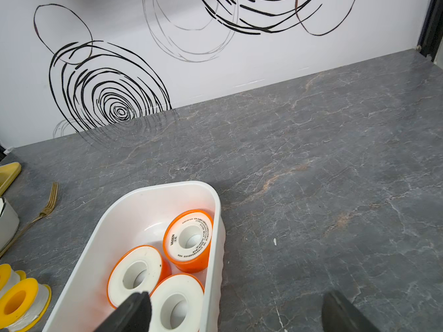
How far from the camera would you say the storage box at pixel 116,225 is (inches)? Return JSON.

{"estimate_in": 12.0}

The spot at 429,178 or the spot at 412,284: which one is farther away from the camera? Return JSON.

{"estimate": "spot at 429,178"}

Please compare the spot at 12,315 and the spot at 84,223 and say which is nearer to the camera. Return JSON.

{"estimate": "spot at 12,315"}

For this image, determine the depth of the spot at 322,268. Report lengths in inches. Return JSON.

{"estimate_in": 9.1}

At what distance from the camera does the spot at 363,176 appear (inches)? Return JSON.

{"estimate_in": 11.5}

how far between the storage box at pixel 116,225 and the spot at 363,176
Report lengths in inches. Return JSON.

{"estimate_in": 13.4}

What's the distance to the spot at 324,156 from the camera position (inches)? Return JSON.

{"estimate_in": 13.3}

How far is the spot at 84,223 to the spot at 429,178 (inches)? Return JSON.

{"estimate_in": 20.7}

